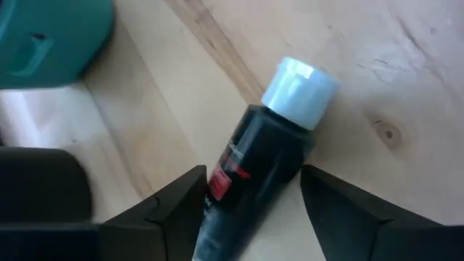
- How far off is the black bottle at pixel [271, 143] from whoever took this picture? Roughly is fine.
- ~9 cm.
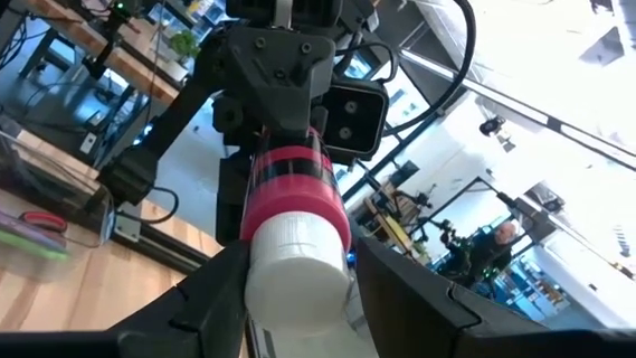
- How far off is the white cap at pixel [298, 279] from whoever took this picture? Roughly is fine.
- ~9 cm.
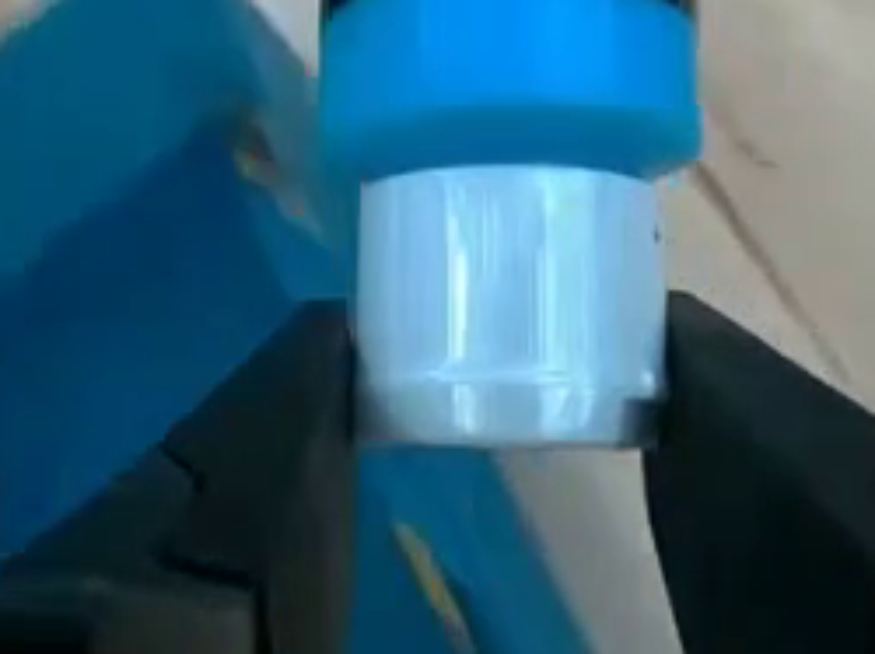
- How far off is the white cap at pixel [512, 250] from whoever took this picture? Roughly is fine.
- ~9 cm.
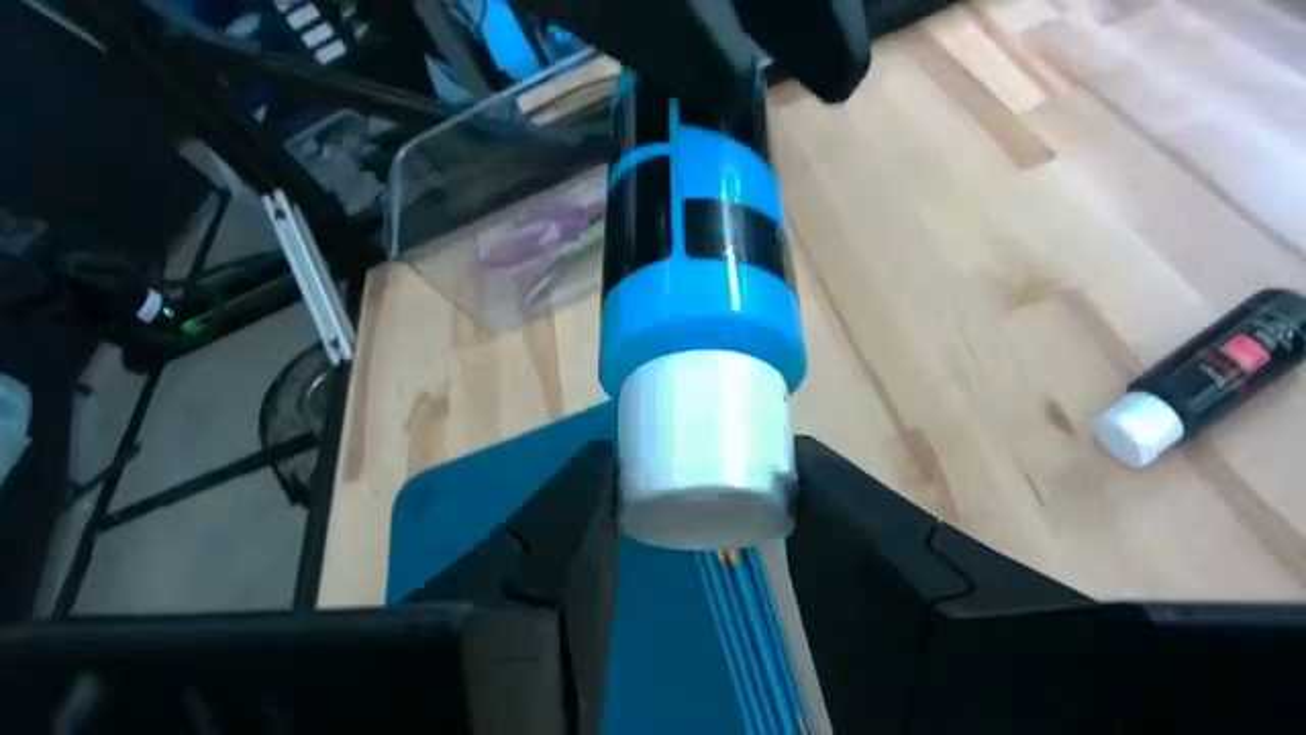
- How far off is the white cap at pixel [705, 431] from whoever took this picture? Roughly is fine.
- ~9 cm.
